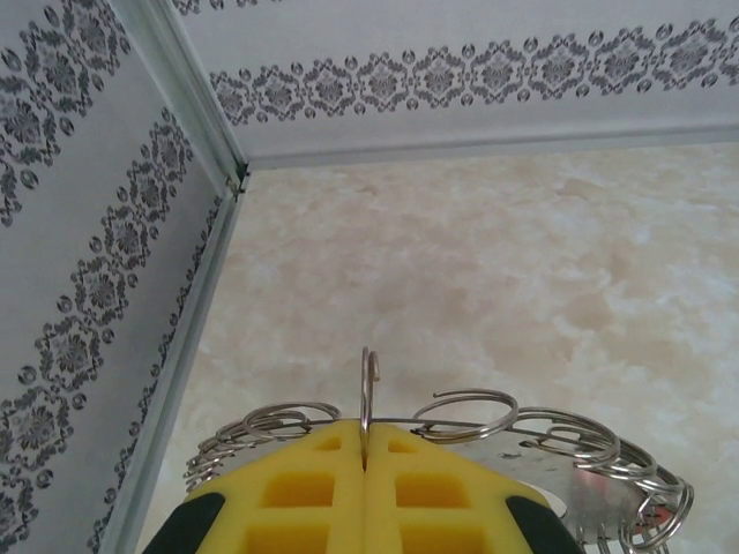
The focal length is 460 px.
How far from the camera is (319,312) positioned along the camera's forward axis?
1.409 ft

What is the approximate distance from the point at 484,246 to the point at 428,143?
17.0cm

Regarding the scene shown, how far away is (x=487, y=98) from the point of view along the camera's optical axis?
1.621 feet

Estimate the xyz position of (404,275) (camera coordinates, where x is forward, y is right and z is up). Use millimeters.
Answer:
(436, 41, 5)

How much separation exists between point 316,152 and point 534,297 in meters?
0.319

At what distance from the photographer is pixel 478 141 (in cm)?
52.6

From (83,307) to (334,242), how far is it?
0.234 meters

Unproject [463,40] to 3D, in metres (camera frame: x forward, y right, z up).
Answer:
(0.446, 0.101, 0.237)

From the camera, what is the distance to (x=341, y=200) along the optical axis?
0.506 m

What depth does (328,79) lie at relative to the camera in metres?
0.495

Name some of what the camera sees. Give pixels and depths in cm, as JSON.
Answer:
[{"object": "marbled beige desk", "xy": [485, 267], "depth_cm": 42.6}]

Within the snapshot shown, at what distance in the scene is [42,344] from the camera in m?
0.337

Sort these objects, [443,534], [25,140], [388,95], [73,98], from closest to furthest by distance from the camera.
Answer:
[443,534] → [25,140] → [73,98] → [388,95]

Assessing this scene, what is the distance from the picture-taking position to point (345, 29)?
448 millimetres

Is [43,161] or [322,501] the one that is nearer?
[322,501]

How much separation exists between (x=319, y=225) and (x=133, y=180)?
188mm

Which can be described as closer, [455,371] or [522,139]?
[455,371]

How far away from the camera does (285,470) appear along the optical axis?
72mm
